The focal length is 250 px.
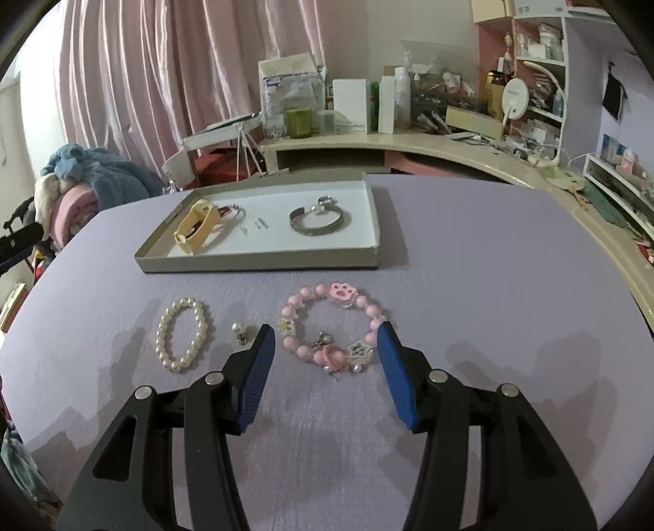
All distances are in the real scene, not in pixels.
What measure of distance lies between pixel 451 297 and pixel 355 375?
11.4 centimetres

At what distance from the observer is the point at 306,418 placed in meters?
0.144

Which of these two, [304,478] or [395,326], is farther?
[395,326]

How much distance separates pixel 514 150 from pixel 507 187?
0.414 metres

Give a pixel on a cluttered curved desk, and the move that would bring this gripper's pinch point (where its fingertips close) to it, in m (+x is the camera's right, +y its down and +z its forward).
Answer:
(409,143), offset (0.239, -0.392, 0.514)

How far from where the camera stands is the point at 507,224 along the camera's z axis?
0.288m

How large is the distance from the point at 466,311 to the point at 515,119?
2.897 ft

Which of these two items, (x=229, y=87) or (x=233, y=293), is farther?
(x=229, y=87)

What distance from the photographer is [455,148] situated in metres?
0.619

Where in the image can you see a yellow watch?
(195, 226)

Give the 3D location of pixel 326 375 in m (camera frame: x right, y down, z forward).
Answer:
(0.000, 0.078, 0.167)

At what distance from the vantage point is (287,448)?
12.8 cm

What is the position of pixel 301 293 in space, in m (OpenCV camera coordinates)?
(-0.022, 0.024, 0.218)

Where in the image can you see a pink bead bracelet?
[327,327]

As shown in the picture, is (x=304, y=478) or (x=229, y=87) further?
(x=229, y=87)

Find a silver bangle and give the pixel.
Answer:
(320, 221)

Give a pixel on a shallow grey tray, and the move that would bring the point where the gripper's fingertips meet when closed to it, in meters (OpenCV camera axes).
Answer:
(262, 262), offset (-0.065, -0.040, 0.115)

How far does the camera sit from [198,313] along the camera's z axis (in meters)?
0.211

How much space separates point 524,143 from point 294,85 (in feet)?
2.638

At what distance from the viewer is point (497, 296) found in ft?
0.659

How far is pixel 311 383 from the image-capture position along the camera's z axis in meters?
0.163

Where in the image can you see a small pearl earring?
(238, 330)

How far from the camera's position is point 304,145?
0.681 m
